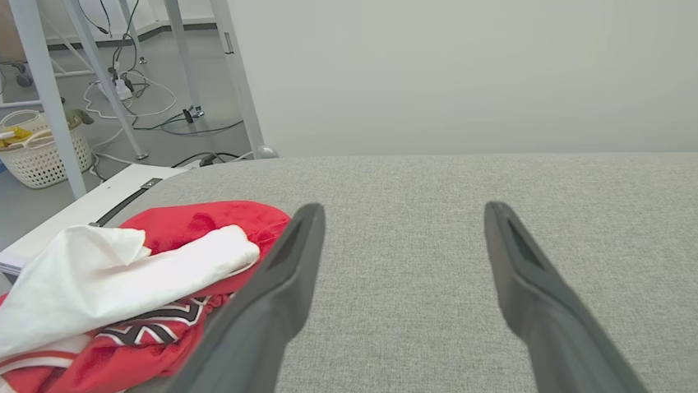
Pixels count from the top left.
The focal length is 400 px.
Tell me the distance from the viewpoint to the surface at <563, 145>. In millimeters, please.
654

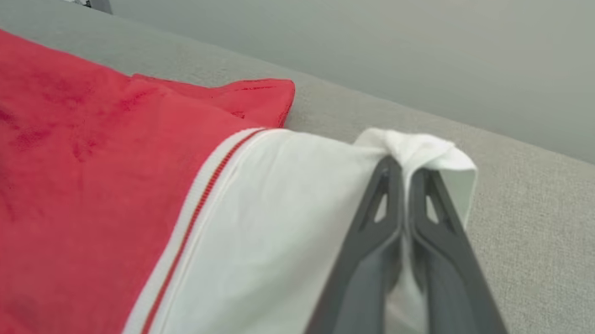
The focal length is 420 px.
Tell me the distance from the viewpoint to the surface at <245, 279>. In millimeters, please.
129

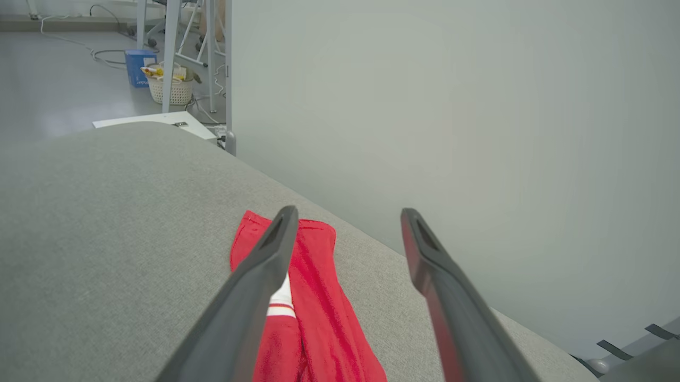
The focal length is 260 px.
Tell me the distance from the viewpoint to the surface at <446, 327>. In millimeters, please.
65

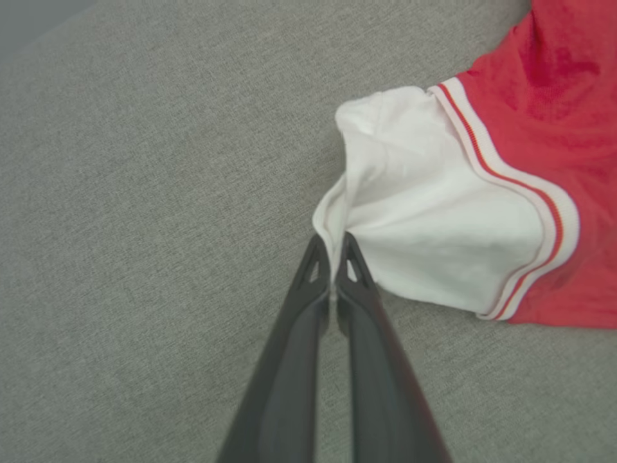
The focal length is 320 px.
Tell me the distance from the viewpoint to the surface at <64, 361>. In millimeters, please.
183

